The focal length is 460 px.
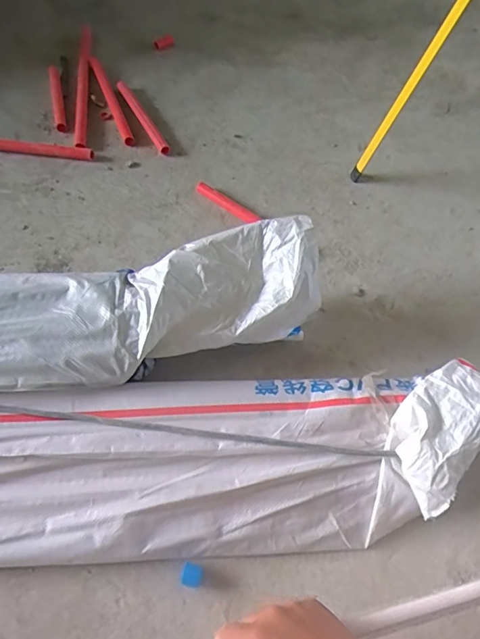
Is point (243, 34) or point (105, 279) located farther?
point (243, 34)

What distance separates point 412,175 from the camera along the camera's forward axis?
2.800 ft

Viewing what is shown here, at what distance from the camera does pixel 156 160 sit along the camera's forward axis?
865 mm

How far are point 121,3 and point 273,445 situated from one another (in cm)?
107.9

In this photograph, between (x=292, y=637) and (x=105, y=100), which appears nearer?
(x=292, y=637)

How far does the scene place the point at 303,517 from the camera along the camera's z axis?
0.54 metres

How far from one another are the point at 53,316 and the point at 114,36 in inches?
30.86

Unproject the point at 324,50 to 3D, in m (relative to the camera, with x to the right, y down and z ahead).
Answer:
(0.193, -0.611, 1.048)

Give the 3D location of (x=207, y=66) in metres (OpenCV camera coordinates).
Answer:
(-0.070, -0.554, 1.008)

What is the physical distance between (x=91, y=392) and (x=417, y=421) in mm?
399

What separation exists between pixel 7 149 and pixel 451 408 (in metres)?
0.85

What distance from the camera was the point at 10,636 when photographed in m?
0.51

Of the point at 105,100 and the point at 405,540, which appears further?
the point at 105,100

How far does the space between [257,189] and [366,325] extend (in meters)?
0.33

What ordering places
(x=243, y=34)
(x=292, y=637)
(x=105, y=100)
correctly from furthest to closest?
(x=243, y=34), (x=105, y=100), (x=292, y=637)

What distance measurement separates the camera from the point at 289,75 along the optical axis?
0.99m

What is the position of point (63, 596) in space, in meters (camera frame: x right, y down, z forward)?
(-0.200, 0.313, 0.521)

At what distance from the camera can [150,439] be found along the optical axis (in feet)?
1.86

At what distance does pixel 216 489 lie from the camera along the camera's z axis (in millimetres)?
539

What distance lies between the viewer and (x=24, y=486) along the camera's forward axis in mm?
551

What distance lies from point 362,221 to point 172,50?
60.2cm

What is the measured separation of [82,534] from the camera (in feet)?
1.73

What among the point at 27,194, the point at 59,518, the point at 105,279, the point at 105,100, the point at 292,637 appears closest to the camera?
the point at 292,637
